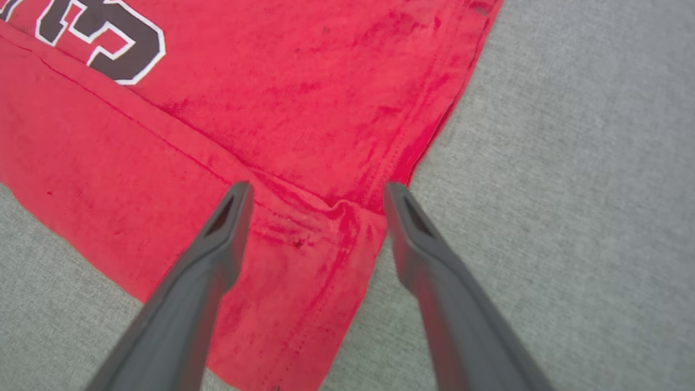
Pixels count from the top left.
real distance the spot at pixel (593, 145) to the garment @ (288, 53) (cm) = 15.9
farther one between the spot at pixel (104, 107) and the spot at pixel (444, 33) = spot at pixel (444, 33)
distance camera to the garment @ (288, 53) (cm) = 16.9
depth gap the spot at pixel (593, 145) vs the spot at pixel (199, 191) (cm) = 2.3
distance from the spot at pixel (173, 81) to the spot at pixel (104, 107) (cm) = 3.7
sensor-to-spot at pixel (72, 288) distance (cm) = 14.4
